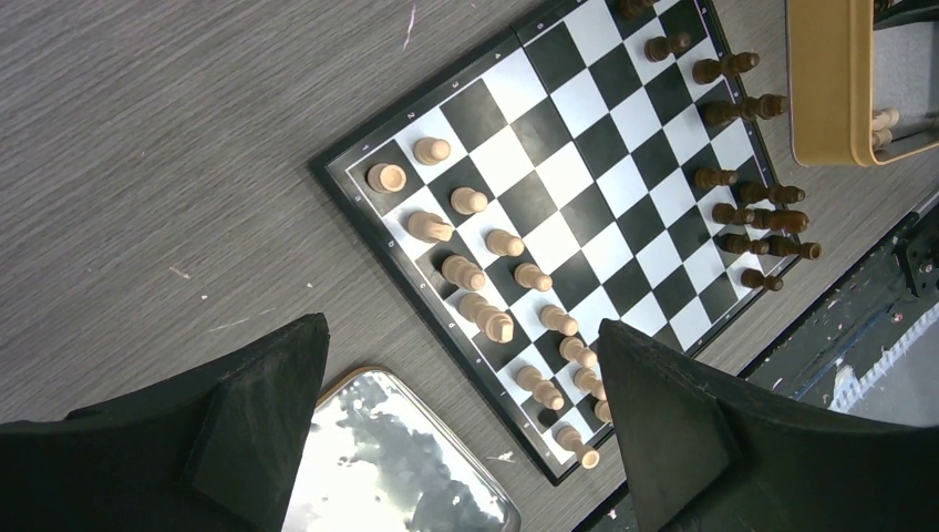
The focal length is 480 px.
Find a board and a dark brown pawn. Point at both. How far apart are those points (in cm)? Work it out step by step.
Board: at (568, 122), depth ≈ 30.2 cm
Dark brown pawn: at (663, 47), depth ≈ 30.4 cm
Difference in the image plane ≈ 7.9 cm
Depth difference = 30.4 - 30.2 = 0.2 cm
Distance = √(difference in the image plane² + depth difference²) = √(7.9² + 0.2²) = 7.9 cm
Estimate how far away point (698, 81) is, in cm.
32.8
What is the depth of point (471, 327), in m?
0.30
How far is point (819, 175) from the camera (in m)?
0.41
